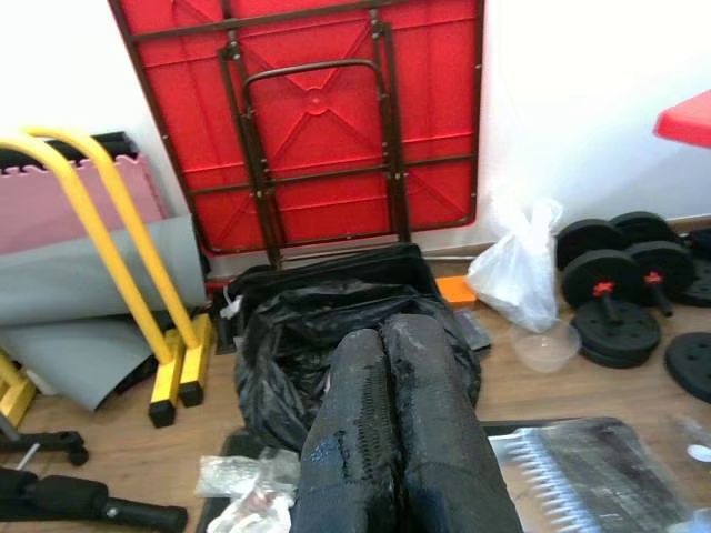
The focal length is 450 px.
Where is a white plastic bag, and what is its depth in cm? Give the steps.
Pixel: (512, 277)
Endpoints: (511, 320), (516, 206)
Size in the image = sqrt((516 - 511)**2 + (320 - 206)**2) = 114 px
Actual size ~ 33.4 cm
Depth = focal length * actual size / size in the image = 450 * 33.4 / 114 = 131.8 cm
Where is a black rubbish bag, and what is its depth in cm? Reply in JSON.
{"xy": [292, 332], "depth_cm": 108.7}
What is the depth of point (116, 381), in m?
1.206
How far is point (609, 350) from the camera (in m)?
1.142
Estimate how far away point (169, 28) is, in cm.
108.4
